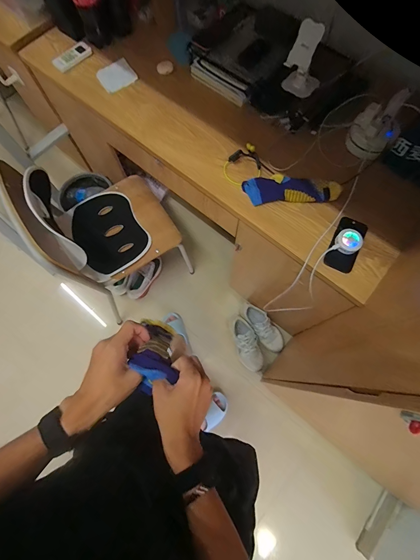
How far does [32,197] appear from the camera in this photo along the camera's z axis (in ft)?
2.653

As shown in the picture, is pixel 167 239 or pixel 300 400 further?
pixel 300 400

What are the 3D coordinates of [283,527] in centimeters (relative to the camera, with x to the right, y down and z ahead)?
(34.2, 116.0, 133.4)

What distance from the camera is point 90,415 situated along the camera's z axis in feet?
1.220

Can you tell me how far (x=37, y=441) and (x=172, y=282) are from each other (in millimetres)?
1181

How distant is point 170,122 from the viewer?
2.887 ft

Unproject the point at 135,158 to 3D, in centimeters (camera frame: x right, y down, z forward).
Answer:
(-25.2, -41.1, 96.7)

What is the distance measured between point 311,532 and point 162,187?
1.760 m

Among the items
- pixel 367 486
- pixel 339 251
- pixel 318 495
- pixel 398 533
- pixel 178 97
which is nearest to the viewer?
pixel 339 251

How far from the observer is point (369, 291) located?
2.236ft

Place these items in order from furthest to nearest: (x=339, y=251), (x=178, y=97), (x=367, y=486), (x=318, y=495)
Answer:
(x=318, y=495) > (x=367, y=486) > (x=178, y=97) > (x=339, y=251)

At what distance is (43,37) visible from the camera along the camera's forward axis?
91.3cm

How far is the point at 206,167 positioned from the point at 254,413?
1280mm

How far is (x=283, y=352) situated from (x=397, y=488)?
23.62 inches

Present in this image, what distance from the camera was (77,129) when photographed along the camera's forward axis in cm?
129.7

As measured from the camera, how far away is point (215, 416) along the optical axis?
1.210 metres

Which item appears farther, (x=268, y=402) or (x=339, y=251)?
(x=268, y=402)

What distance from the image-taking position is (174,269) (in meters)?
1.496

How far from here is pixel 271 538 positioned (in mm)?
1361

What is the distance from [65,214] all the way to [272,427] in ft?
4.604

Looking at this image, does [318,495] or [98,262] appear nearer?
[98,262]

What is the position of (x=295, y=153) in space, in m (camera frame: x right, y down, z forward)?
(0.251, -0.368, 0.832)

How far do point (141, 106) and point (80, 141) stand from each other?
60.2 cm
